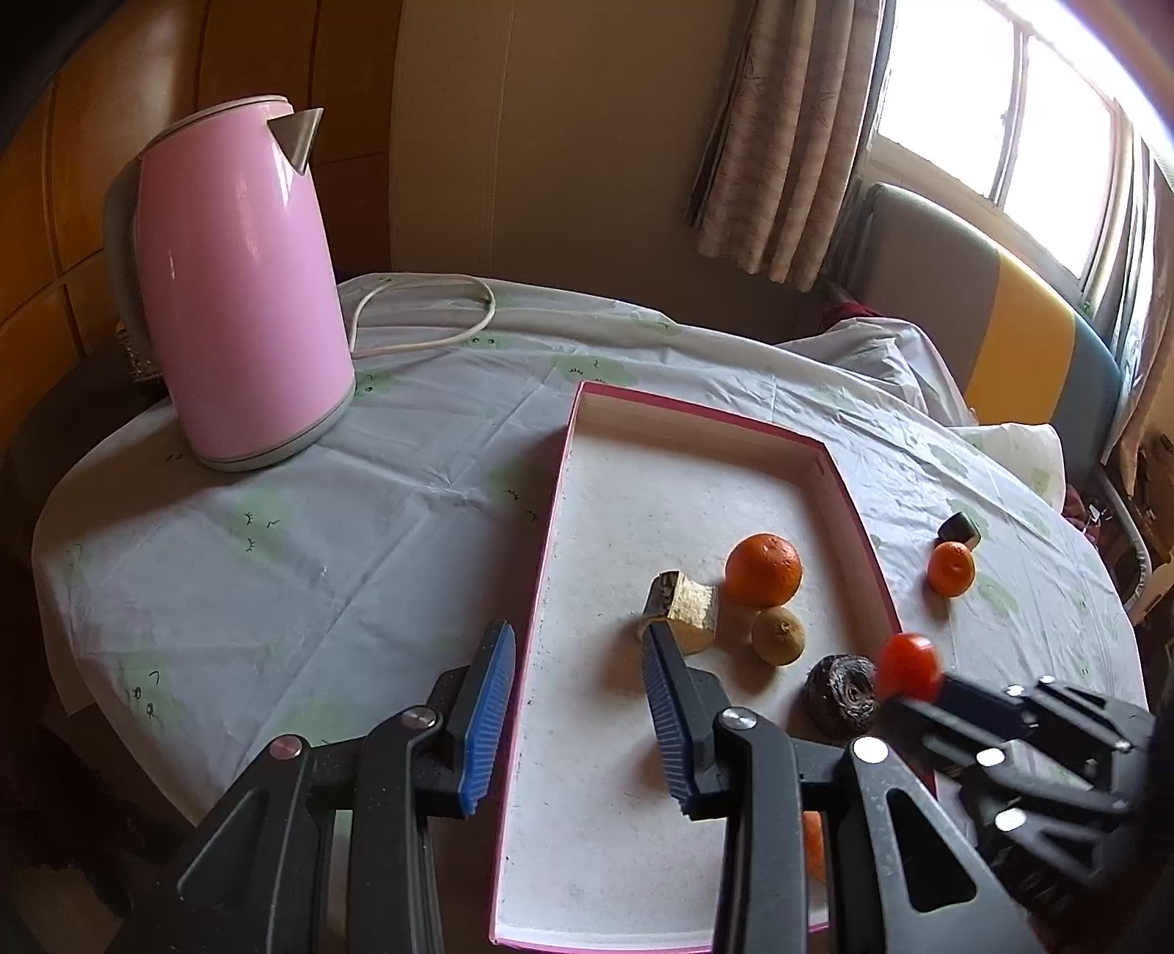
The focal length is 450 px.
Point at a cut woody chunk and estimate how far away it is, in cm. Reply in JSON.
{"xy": [687, 613], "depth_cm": 17.8}
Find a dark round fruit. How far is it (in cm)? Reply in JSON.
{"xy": [841, 690], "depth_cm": 16.7}
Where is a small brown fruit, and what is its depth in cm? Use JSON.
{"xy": [778, 638], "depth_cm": 18.6}
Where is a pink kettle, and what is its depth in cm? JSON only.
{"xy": [235, 307], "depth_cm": 18.3}
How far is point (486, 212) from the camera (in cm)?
120.1
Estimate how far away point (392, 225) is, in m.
1.309
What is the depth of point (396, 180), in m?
1.178
